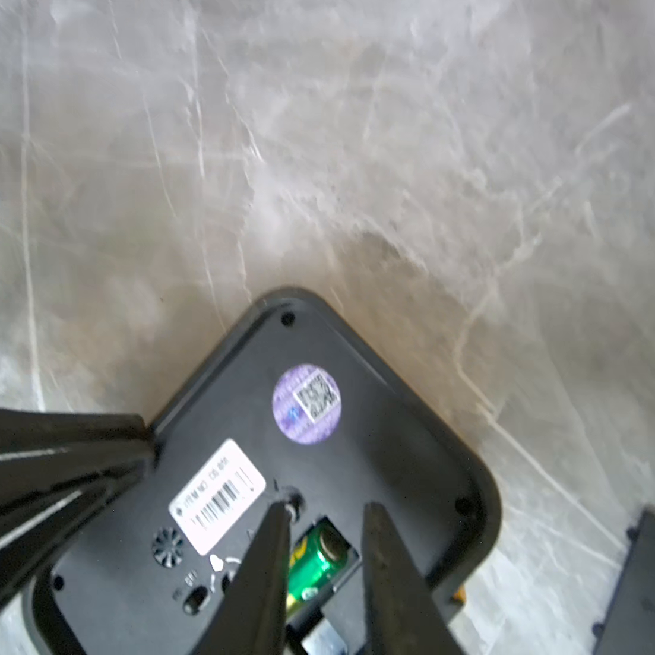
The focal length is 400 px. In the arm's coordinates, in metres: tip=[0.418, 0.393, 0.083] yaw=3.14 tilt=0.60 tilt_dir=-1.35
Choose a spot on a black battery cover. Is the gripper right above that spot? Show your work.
Black battery cover: pixel (649, 584)
Going straight down, the gripper lands at: (340, 479)
Offset right in the image ≈ 0.106 m
Offset up in the image ≈ -0.038 m
Image right, in the arm's axes = (cos(yaw), sin(yaw)) = (cos(3.14), sin(3.14)) = (-1.000, 0.002)
Image up, in the arm's axes = (-sin(yaw), cos(yaw)) = (-0.002, -1.000)
Move = offset right × image right + offset up × image up = 0.106 × (-1.000, 0.002) + (-0.038) × (-0.002, -1.000) = (-0.106, 0.038) m
New position = tip + move = (0.418, 0.393) + (-0.106, 0.038) = (0.312, 0.431) m
Length of the move = √((-0.106)² + 0.038²) = 0.113 m
Lined up (within 0.02 m)? 0.113 ≥ 0.02, so no
